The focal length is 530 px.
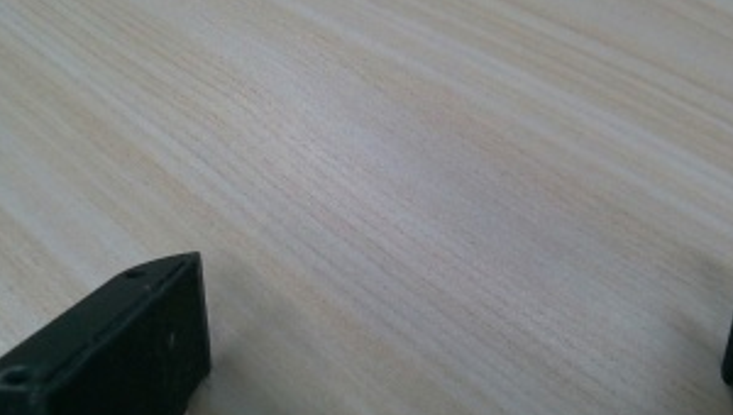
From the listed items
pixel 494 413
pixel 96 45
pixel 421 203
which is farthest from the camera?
pixel 96 45

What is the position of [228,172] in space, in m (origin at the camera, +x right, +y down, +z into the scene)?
(-0.030, -0.008, 0.120)

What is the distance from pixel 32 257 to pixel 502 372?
0.317 feet

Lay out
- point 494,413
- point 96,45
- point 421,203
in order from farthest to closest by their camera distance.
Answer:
point 96,45, point 421,203, point 494,413

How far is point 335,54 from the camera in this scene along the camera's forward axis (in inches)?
5.31

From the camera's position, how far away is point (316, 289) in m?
0.105

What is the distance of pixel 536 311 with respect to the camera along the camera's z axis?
99 mm

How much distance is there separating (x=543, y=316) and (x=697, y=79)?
0.243ft

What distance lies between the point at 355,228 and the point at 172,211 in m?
0.039

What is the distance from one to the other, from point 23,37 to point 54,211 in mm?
56

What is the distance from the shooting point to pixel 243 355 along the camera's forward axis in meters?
0.100

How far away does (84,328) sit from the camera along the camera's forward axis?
0.197 ft

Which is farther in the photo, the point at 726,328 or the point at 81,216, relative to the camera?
the point at 81,216

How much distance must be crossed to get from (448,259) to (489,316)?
0.014 metres

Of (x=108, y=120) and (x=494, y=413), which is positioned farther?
(x=108, y=120)

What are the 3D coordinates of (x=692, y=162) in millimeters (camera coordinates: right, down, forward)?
(72, -10, 112)

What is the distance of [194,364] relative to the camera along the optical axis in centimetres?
8.4

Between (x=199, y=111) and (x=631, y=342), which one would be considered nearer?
(x=631, y=342)

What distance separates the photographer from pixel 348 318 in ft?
0.332

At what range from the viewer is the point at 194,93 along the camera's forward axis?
132mm

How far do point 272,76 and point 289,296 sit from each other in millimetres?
57

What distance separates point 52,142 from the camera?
0.420 ft

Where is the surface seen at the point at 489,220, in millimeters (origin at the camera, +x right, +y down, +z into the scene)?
(26, 3, 109)
